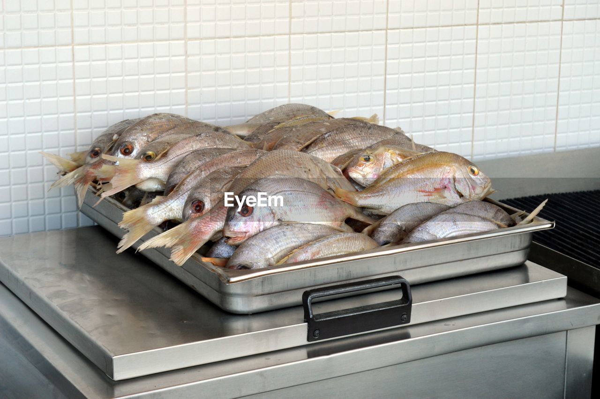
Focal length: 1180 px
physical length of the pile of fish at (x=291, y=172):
0.87 m
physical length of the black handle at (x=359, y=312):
0.18 m
